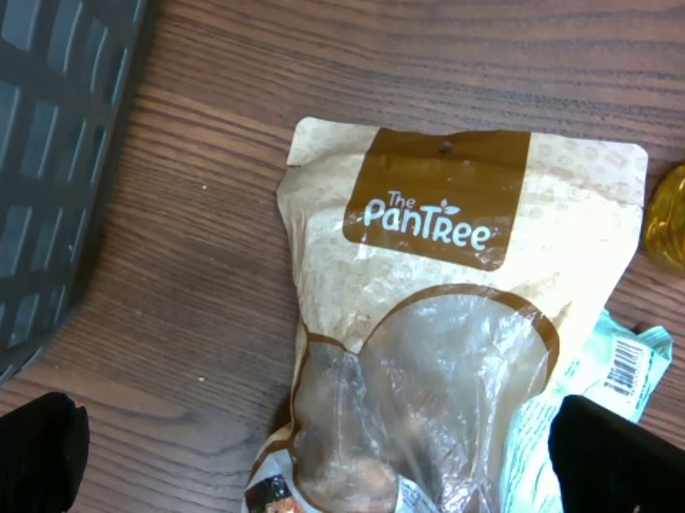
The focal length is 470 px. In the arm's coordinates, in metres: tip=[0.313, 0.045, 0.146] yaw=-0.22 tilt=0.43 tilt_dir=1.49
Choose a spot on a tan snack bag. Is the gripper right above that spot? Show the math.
Tan snack bag: at (464, 232)
Where the gripper would land: (317, 325)
Gap right in the picture ~ 0.061 m
Gap up in the picture ~ 0.041 m
Picture right, in the arm's axes = (cos(yaw), sin(yaw)) = (cos(-0.22), sin(-0.22)) = (0.976, -0.218)
Picture up, in the arm's axes = (-sin(yaw), cos(yaw)) = (0.218, 0.976)
Move = gap right * picture right + gap up * picture up = 0.061 * (0.976, -0.218) + 0.041 * (0.218, 0.976) = (0.068, 0.027) m
Target = tip + move = (0.313, 0.045) + (0.068, 0.027) = (0.381, 0.072) m
Length of the move = sqrt(0.068**2 + 0.027**2) = 0.073 m
Lined up (within 0.02 m)? 0.073 >= 0.02, so no
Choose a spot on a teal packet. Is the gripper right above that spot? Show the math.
Teal packet: at (617, 369)
Where the gripper would land: (317, 325)
Gap right in the picture ~ 0.140 m
Gap up in the picture ~ -0.022 m
Picture right, in the arm's axes = (cos(yaw), sin(yaw)) = (cos(-0.22), sin(-0.22)) = (0.976, -0.218)
Picture up, in the arm's axes = (-sin(yaw), cos(yaw)) = (0.218, 0.976)
Move = gap right * picture right + gap up * picture up = 0.140 * (0.976, -0.218) + (-0.022) * (0.218, 0.976) = (0.132, -0.052) m
Target = tip + move = (0.313, 0.045) + (0.132, -0.052) = (0.445, -0.007) m
Length of the move = sqrt(0.132**2 + (-0.052)**2) = 0.142 m
Lined up (within 0.02 m)? 0.142 >= 0.02, so no
